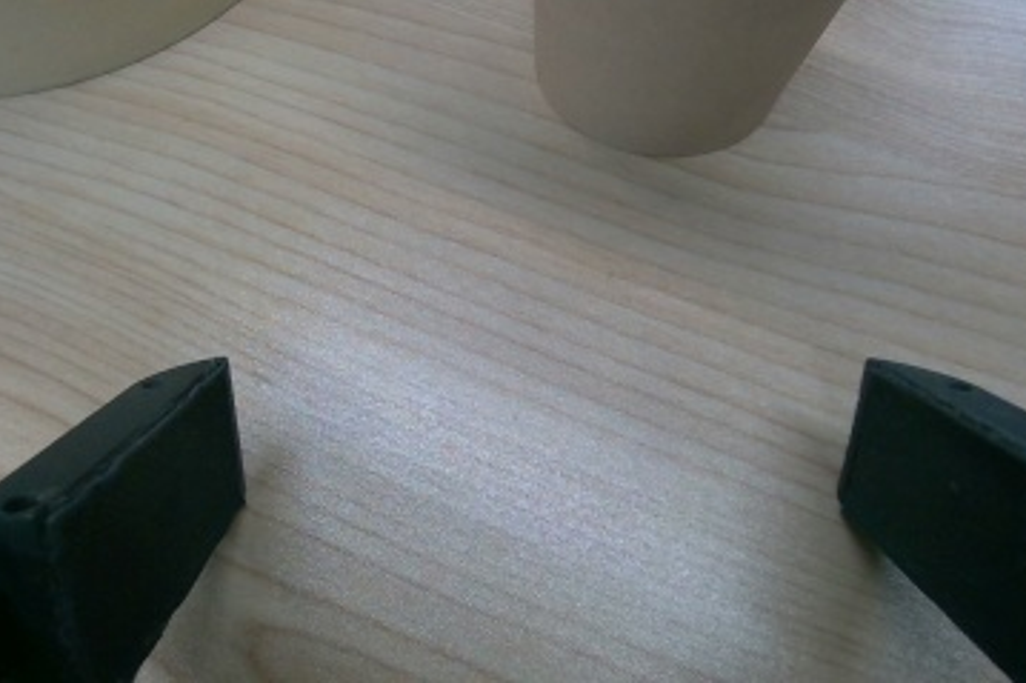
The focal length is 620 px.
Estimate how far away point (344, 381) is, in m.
0.107
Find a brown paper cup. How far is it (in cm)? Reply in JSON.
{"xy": [664, 70], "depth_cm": 10.7}
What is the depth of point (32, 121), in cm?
13.4
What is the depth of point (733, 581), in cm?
9.3
